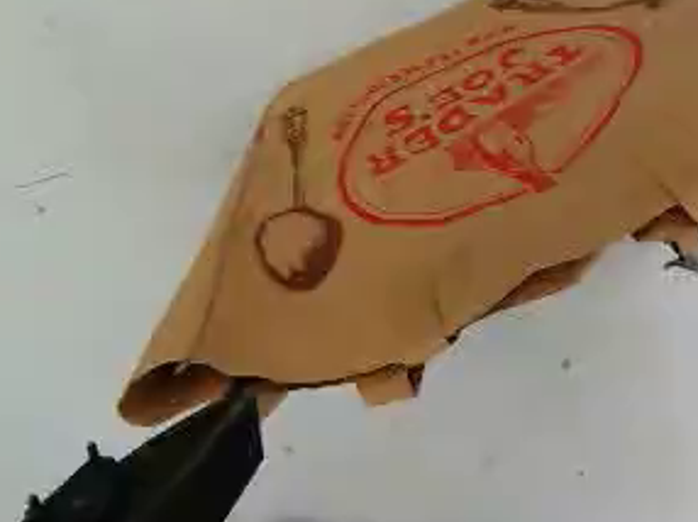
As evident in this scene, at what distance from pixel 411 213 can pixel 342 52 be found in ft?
0.909

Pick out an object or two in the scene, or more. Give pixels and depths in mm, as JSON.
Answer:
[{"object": "brown paper grocery bag", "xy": [489, 142], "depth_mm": 293}]

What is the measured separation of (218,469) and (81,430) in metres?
0.614

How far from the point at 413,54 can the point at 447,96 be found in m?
0.089

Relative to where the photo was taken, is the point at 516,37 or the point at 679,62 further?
the point at 516,37

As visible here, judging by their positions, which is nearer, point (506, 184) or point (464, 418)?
point (506, 184)

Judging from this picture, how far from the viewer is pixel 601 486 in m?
0.608

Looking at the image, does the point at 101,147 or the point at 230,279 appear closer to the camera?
the point at 230,279

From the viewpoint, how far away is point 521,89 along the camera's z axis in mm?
312

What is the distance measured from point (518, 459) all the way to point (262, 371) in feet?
1.542

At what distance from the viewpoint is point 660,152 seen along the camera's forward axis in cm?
19.5

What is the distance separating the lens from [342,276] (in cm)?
27.9

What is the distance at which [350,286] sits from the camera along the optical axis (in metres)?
0.271

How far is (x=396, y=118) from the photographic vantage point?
0.364 m

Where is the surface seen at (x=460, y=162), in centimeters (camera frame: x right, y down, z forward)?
(5.7, -5.1, 29.5)

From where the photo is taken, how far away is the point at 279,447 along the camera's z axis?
0.670 meters

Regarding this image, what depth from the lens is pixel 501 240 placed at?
0.751 feet

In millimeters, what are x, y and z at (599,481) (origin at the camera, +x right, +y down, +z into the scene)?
(279, 251, 606)
